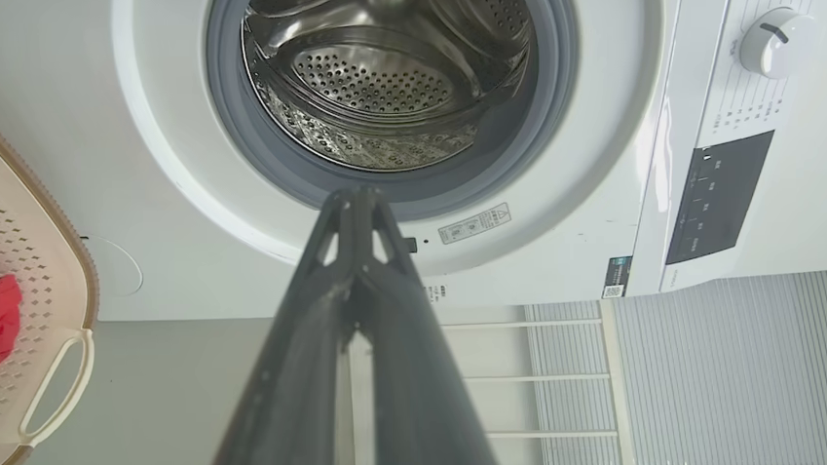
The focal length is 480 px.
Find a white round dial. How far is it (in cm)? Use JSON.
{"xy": [776, 47], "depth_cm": 38.7}
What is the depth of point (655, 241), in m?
0.513
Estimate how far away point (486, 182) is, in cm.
50.8
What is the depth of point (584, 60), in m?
0.428
